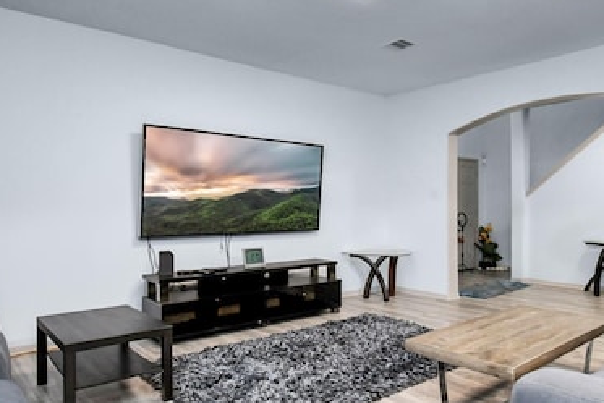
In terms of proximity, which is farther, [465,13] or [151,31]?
[151,31]

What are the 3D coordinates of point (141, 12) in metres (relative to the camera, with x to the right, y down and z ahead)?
(-1.23, -1.50, 3.97)

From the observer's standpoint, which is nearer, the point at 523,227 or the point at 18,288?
the point at 18,288

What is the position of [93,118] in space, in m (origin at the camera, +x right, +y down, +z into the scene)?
(-1.78, -0.72, 4.46)

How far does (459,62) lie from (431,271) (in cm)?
260

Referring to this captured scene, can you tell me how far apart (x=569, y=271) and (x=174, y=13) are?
19.9ft

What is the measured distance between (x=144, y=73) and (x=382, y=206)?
3.42 metres

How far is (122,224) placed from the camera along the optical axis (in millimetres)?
4585

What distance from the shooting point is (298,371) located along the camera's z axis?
10.9 ft

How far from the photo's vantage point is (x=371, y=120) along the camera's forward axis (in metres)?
6.41

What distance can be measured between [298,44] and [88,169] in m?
2.17

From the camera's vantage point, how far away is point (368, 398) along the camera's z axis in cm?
283

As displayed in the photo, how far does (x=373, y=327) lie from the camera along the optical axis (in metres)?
4.38

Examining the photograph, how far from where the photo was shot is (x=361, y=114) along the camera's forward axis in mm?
6314

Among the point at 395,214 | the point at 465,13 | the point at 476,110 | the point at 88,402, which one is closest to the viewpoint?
the point at 88,402

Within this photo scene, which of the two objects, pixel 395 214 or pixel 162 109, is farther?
pixel 395 214

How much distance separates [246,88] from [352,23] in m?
1.73

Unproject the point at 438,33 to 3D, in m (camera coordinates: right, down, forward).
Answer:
(1.20, -1.48, 4.02)

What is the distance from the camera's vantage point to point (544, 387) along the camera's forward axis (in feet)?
4.62

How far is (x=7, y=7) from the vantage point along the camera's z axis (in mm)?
4062

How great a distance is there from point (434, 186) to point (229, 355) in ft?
11.1

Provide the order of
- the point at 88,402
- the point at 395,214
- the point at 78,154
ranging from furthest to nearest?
the point at 395,214 > the point at 78,154 > the point at 88,402

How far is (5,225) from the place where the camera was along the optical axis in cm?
411
